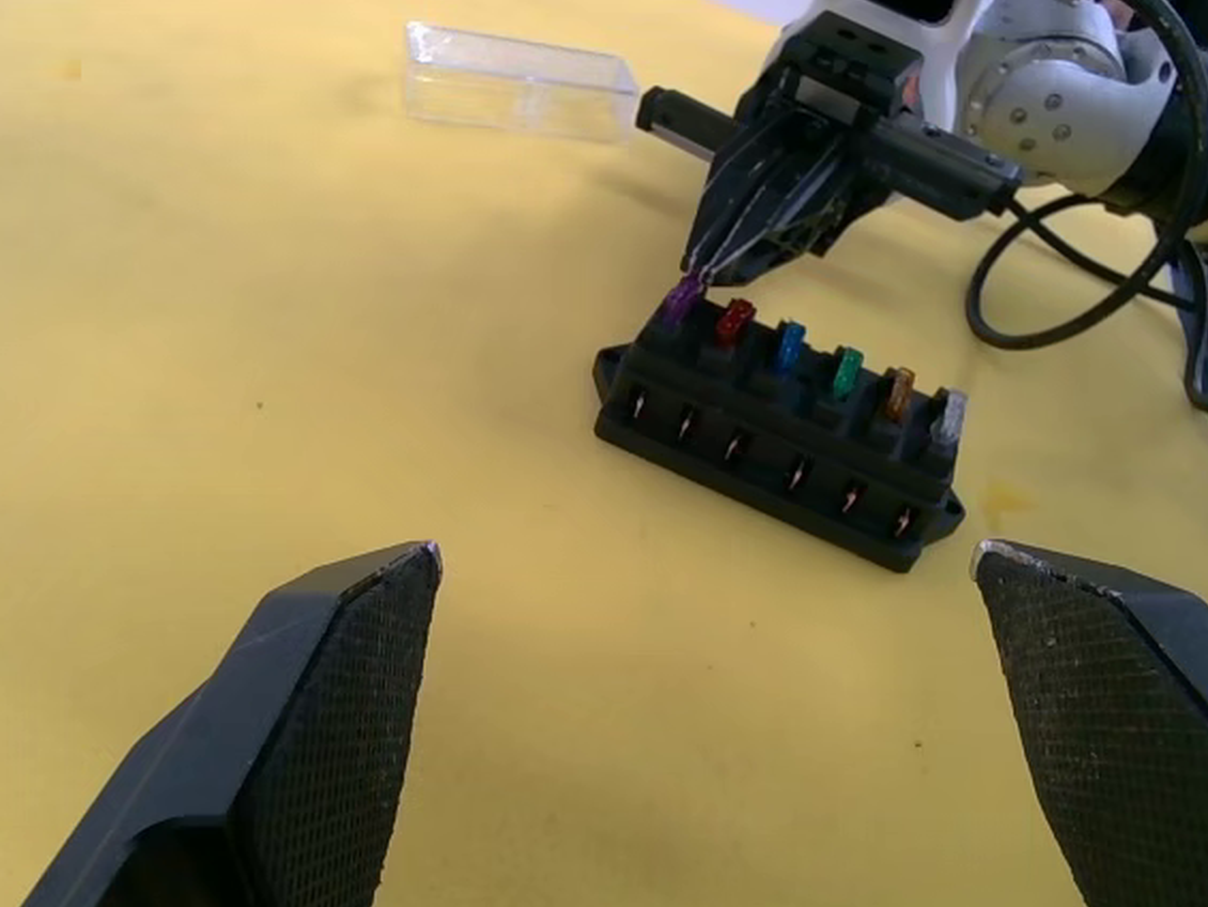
Query: Does the width of the black fuse box exceed 2 cm? (yes/no)
Result: Yes
Query: Give the true size of the black fuse box along its longest axis. Round it. Answer in a sentence.
Result: It's 11 cm long.
Query: How far does the black fuse box located at (745, 413) sit from the red fuse located at (740, 311)? Round it. Tell me briefly.
Result: Around 3 cm, point to point.
